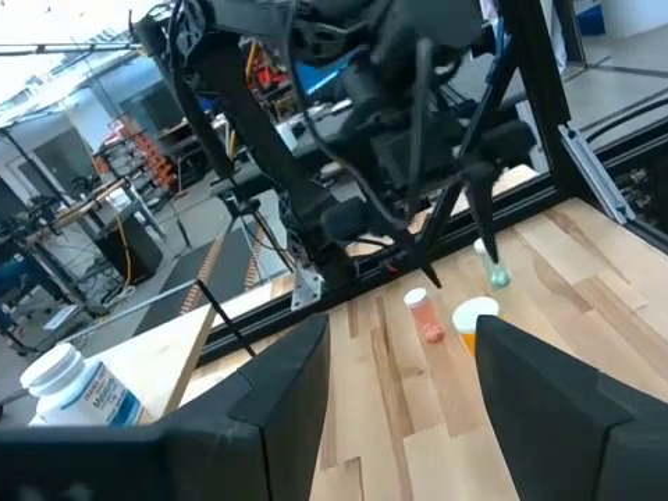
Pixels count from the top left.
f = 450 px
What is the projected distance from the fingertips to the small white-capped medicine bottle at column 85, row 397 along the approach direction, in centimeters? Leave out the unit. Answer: 17.6
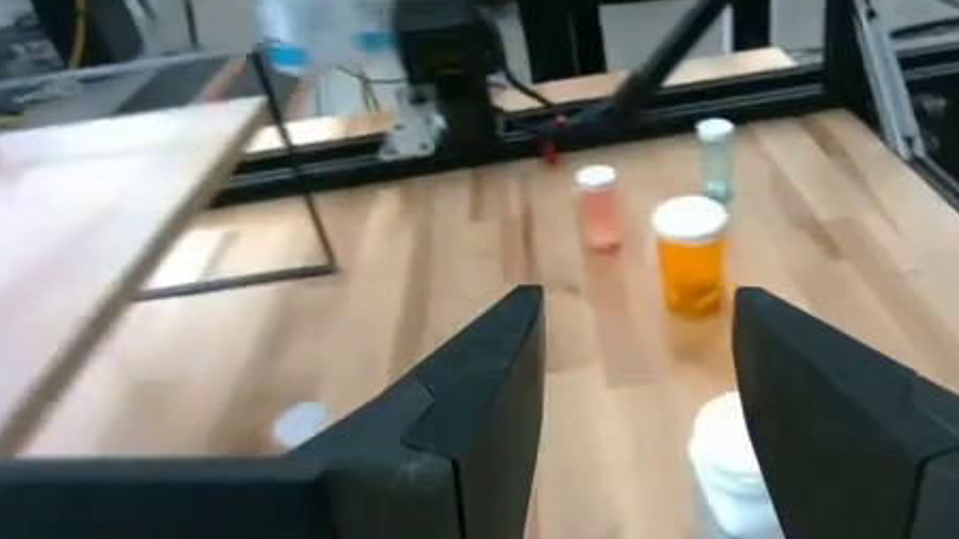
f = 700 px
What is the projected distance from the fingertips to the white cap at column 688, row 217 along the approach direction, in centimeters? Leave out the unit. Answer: 29.5
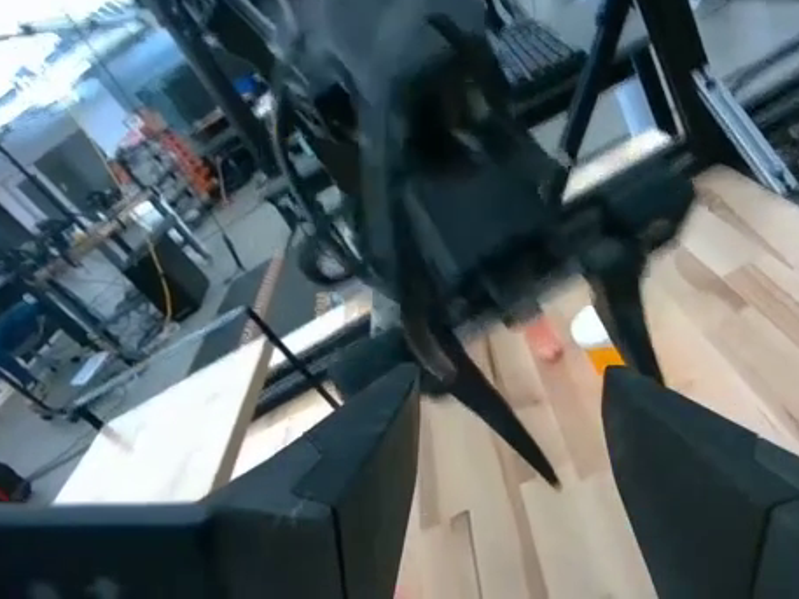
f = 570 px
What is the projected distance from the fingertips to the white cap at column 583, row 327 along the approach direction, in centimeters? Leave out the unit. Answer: 29.0
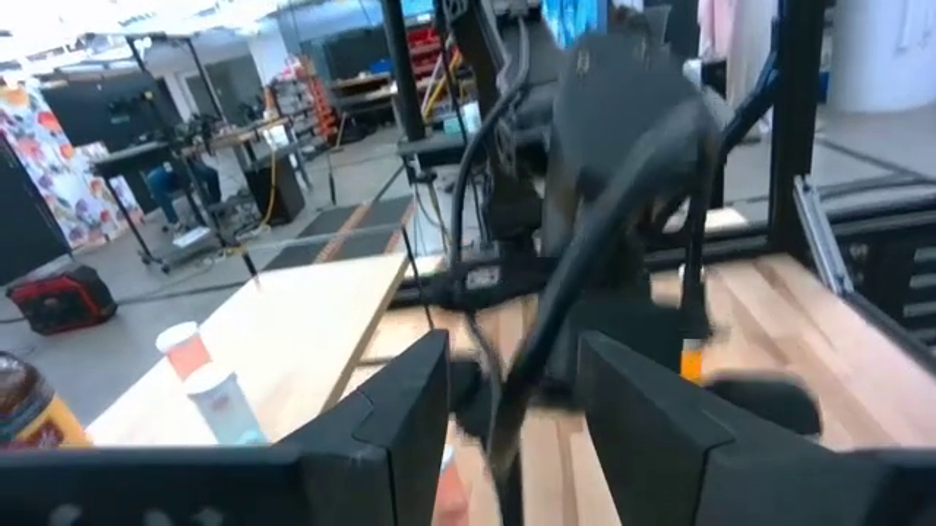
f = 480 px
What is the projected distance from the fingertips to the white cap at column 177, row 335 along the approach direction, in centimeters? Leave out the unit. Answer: 18.6
